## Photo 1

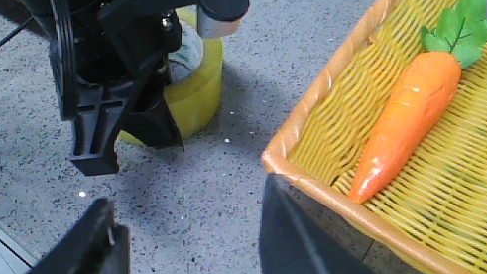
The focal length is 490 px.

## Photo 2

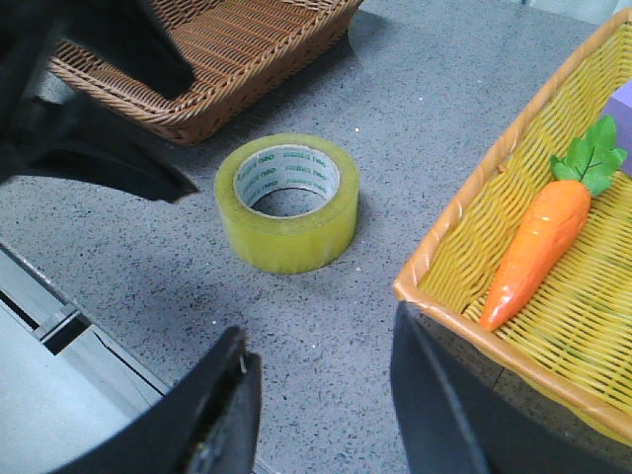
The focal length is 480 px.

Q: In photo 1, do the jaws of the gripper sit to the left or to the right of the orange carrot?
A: Left.
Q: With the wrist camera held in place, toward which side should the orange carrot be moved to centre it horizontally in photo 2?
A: Left.
